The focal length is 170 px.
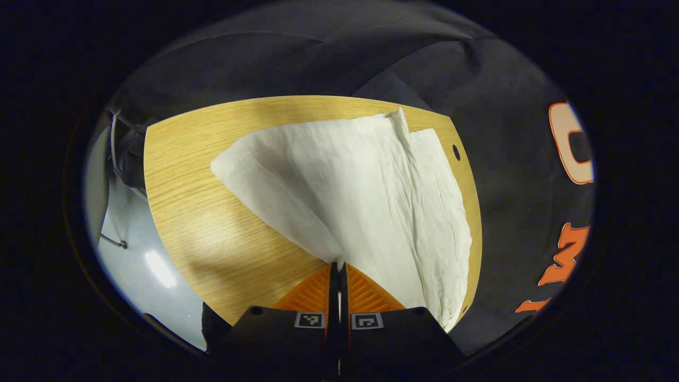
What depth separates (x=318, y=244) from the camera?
0.144 metres

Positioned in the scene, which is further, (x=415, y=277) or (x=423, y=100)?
(x=423, y=100)

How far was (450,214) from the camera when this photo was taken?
303 mm

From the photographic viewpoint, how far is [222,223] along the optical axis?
0.359 feet

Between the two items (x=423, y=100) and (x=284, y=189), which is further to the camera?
(x=423, y=100)

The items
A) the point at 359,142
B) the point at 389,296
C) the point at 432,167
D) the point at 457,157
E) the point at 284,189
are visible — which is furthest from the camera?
the point at 457,157

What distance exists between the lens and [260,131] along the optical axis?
0.130 metres

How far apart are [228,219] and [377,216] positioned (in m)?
0.156

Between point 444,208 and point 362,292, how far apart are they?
0.929ft

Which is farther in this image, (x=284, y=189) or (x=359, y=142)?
(x=359, y=142)

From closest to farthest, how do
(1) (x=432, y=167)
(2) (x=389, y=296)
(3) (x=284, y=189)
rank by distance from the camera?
1. (2) (x=389, y=296)
2. (3) (x=284, y=189)
3. (1) (x=432, y=167)

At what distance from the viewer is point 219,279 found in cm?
9.7

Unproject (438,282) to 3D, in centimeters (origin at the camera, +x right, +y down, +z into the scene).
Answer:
(18.8, 18.7, 23.9)

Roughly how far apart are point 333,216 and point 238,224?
0.088m

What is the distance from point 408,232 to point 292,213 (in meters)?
0.163

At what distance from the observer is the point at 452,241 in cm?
29.1

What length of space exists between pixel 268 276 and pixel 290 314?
7.1 centimetres

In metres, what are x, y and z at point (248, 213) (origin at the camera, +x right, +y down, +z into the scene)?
(-0.073, 0.017, 0.122)

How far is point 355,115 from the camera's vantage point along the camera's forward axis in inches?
7.85

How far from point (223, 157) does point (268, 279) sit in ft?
0.403

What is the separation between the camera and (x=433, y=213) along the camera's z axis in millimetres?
265

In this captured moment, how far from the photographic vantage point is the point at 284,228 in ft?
0.438

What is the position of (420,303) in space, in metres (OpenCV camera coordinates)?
(0.139, 0.208, 0.205)
